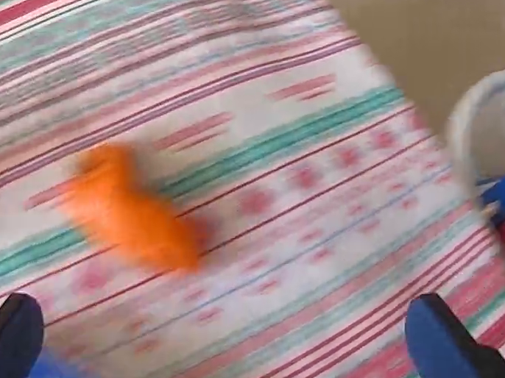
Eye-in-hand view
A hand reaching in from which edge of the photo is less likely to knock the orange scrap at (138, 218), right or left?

Right

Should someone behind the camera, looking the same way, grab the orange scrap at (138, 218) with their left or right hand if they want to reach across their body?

Right

